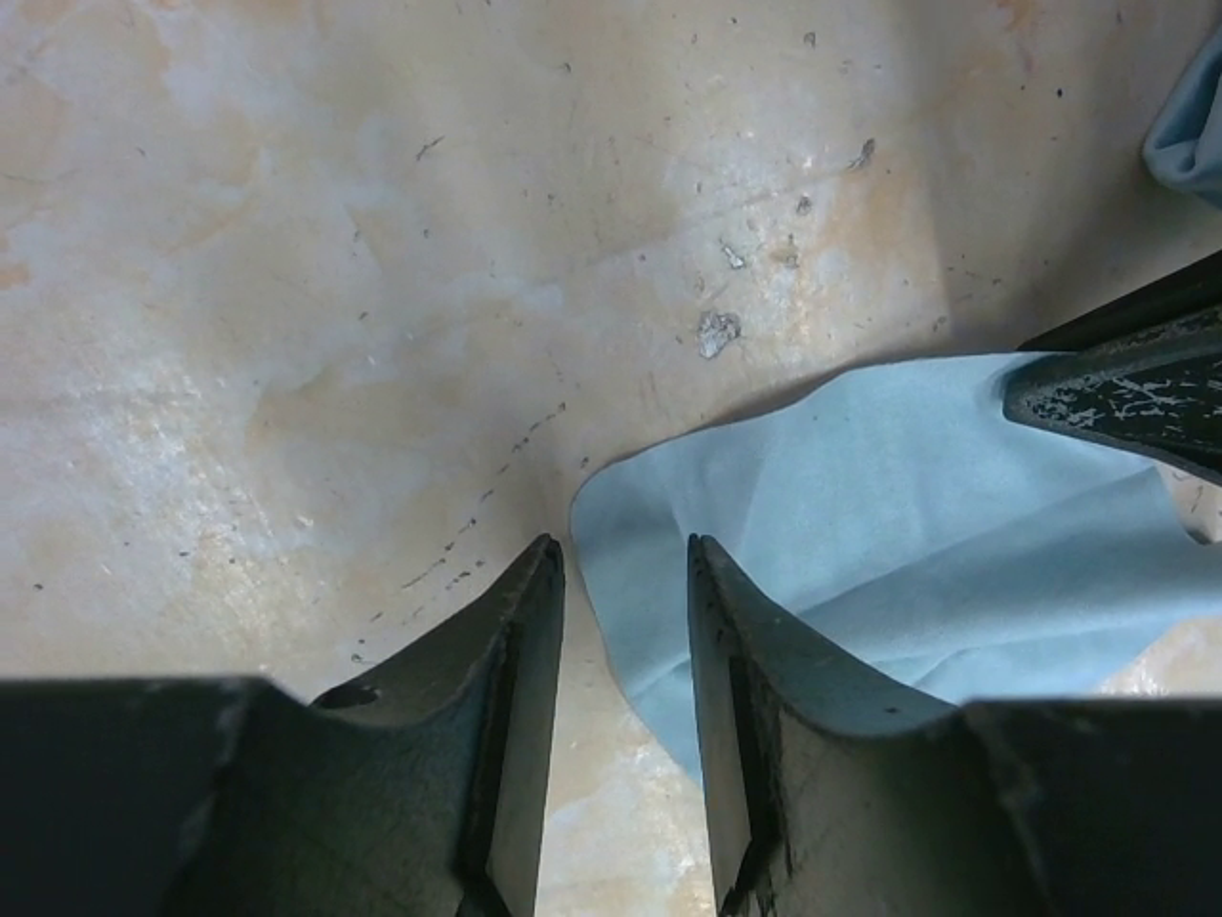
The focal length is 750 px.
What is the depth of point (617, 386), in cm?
14.5
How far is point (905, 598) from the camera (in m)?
0.166
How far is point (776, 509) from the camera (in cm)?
15.9
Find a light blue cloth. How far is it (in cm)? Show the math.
Location: (986, 554)
Endpoints: (596, 611), (1164, 490)
Size in pixels = sqrt((1164 - 596)^2 + (611 - 490)^2) = 581 px
True size: about 13.5 cm
Distance = focal length * true size / size in pixels = 750 * 13.5 / 581 = 17.4 cm
